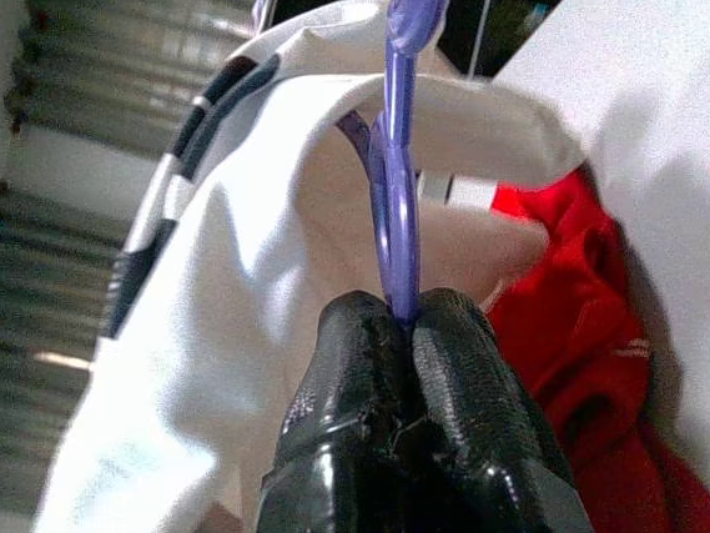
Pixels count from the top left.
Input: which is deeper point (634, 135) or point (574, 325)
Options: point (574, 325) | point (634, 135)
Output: point (634, 135)
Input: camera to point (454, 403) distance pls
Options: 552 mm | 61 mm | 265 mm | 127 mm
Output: 61 mm
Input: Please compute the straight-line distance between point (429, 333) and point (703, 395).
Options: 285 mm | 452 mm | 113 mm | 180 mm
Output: 180 mm
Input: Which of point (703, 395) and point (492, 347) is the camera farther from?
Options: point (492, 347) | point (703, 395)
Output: point (703, 395)
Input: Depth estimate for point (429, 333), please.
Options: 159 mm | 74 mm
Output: 74 mm
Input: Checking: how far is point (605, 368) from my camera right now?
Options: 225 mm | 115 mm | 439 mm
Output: 225 mm
